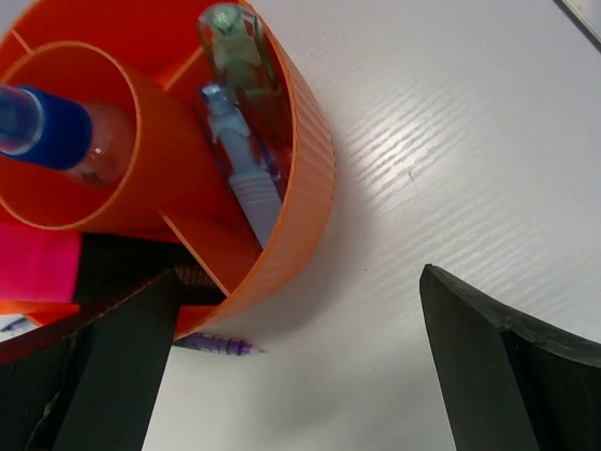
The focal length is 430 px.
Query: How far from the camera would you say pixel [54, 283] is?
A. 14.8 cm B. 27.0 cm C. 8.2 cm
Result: A
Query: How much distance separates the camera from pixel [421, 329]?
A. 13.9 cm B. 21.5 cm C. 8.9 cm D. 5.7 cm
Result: B
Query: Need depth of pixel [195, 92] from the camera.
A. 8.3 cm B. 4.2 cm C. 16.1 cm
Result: C
